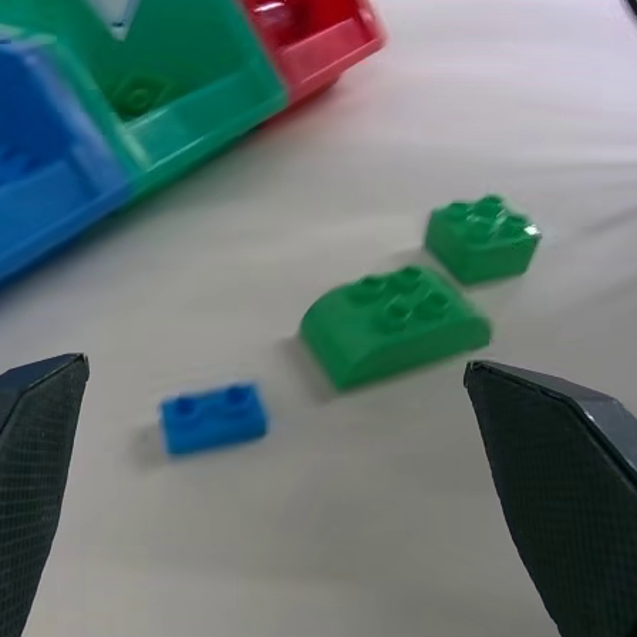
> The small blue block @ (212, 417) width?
1.8 cm
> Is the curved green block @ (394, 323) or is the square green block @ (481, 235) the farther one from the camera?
The square green block
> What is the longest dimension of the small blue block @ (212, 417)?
3.2 cm
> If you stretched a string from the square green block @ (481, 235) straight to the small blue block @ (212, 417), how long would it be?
13.2 cm
